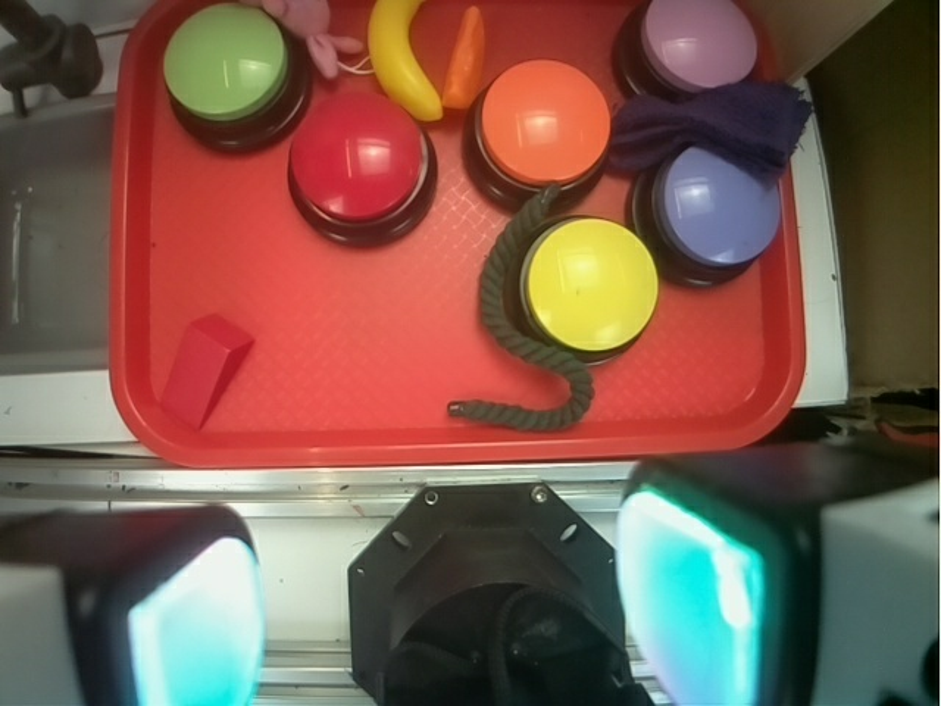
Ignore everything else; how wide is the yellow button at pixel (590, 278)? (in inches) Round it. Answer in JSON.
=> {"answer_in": 3}
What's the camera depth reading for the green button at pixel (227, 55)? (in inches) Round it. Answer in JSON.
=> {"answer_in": 10}
